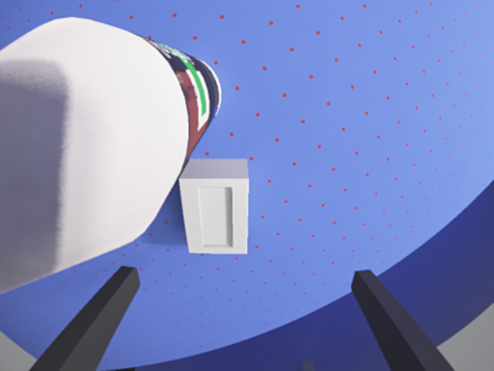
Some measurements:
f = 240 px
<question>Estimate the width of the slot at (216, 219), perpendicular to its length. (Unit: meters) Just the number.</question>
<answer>0.023</answer>
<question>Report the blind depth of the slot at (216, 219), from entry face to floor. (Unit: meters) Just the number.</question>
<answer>0.004</answer>
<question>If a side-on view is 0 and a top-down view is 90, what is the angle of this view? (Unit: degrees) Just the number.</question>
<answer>64</answer>
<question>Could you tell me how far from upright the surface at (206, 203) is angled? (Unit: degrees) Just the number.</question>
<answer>90</answer>
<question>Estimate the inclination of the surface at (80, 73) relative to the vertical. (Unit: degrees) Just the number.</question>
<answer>26</answer>
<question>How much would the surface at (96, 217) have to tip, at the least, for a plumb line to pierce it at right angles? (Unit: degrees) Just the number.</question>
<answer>64</answer>
